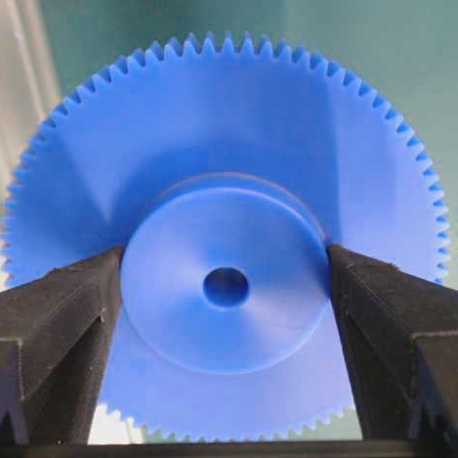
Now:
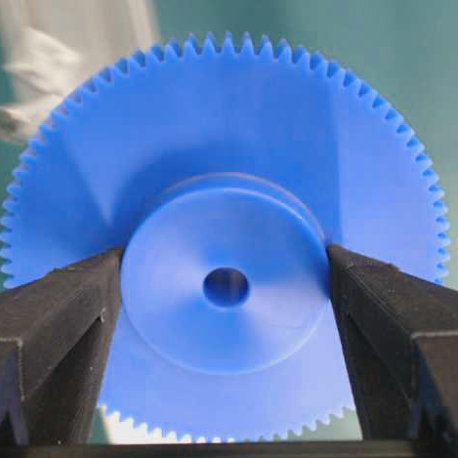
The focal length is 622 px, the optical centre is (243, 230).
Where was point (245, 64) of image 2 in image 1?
moved
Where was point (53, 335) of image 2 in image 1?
on the gripper
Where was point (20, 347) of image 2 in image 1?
on the gripper
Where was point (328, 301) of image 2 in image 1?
moved
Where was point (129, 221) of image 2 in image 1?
moved
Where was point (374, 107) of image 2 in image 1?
moved
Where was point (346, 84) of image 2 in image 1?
moved
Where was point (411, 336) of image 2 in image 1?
on the gripper
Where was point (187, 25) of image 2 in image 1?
out of view
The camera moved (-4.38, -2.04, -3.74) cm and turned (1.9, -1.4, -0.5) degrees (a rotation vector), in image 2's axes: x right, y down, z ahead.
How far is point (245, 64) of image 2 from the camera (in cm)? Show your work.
In image 1: it moved, so can't triangulate
Estimated depth ≈ 16.0 cm
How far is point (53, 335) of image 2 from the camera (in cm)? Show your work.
In image 1: it moves with the camera, so can't triangulate
Estimated depth ≈ 11.5 cm
